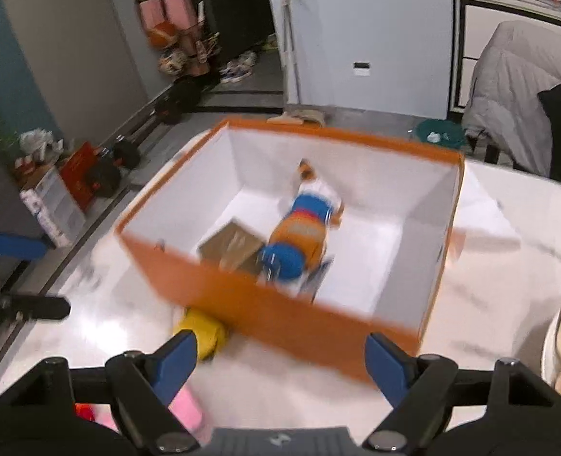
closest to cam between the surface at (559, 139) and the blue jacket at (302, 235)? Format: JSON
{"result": "blue jacket at (302, 235)"}
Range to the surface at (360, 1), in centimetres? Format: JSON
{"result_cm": 148.1}
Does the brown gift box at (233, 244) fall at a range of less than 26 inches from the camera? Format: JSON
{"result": true}
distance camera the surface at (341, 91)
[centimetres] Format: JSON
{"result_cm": 192.0}
